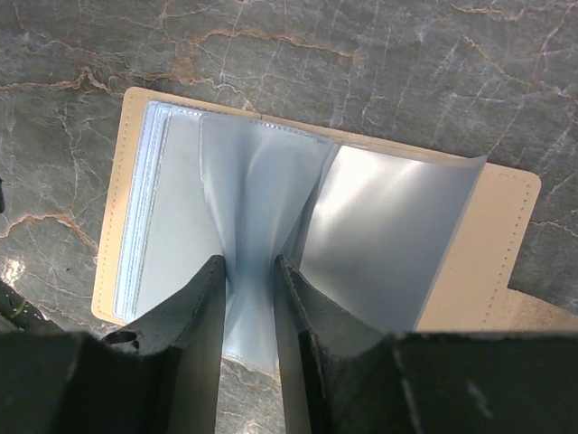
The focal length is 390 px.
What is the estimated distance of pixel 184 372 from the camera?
2.30 inches

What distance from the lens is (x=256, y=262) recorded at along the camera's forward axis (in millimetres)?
154

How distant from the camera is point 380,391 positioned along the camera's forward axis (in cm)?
3.8

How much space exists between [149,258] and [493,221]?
0.136m

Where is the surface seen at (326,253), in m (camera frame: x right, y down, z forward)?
(0.014, 0.014, 0.153)

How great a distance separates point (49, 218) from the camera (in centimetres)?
17.3

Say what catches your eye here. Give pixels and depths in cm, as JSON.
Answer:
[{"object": "card holder", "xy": [496, 245], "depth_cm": 14.8}, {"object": "bunched sleeve", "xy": [251, 208], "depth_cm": 15.1}]

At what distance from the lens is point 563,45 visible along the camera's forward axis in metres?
0.139

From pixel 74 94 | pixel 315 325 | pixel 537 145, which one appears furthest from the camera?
pixel 74 94

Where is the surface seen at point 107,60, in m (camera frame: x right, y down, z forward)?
(-0.077, -0.067, 0.160)

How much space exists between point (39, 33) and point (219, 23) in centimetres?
8.4

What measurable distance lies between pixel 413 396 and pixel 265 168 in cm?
12.4

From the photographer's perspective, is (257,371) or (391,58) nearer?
(391,58)

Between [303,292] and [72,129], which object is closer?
[303,292]

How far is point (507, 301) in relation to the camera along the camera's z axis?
0.495ft

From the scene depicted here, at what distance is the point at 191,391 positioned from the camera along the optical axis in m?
0.065

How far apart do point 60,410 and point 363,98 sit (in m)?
0.142

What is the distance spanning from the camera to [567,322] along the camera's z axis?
14.9 centimetres
